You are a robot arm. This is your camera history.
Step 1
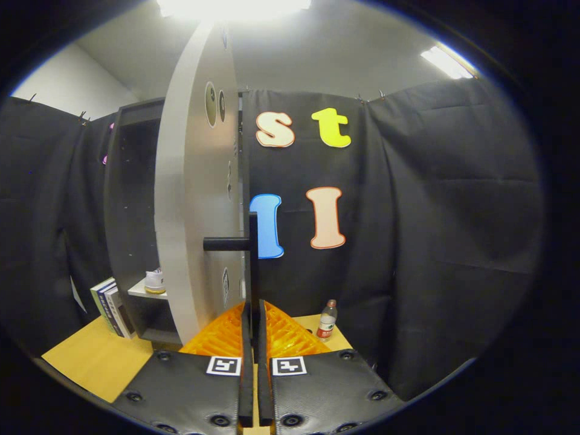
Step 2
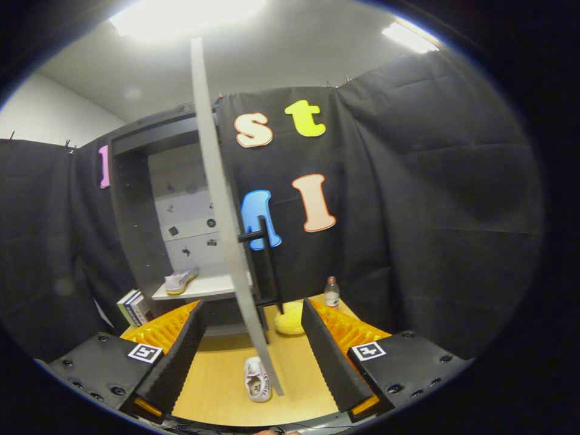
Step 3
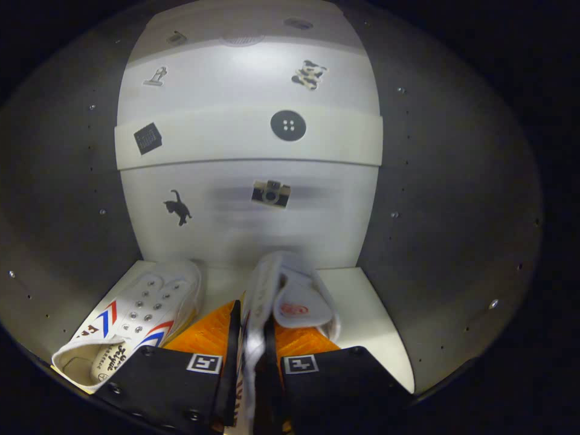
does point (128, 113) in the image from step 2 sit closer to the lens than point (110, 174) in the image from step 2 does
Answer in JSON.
{"value": false}
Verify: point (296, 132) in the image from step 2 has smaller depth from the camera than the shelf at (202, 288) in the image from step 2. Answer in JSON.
{"value": false}
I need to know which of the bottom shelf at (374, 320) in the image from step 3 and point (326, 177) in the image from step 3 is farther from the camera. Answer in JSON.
{"value": "point (326, 177) in the image from step 3"}
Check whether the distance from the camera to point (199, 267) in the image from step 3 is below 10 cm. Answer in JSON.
{"value": false}
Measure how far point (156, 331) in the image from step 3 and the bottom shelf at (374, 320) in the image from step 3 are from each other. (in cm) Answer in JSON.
{"value_cm": 20.5}
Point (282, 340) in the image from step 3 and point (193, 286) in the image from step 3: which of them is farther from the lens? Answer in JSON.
{"value": "point (193, 286) in the image from step 3"}
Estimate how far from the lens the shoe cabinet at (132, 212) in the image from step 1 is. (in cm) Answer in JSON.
{"value_cm": 45.9}
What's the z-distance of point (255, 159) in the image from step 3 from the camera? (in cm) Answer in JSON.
{"value_cm": 20.9}
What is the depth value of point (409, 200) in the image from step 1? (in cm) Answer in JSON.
{"value_cm": 78.5}
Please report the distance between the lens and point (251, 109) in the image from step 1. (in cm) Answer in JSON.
{"value_cm": 81.5}
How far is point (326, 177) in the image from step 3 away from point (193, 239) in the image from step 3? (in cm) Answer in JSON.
{"value_cm": 19.3}
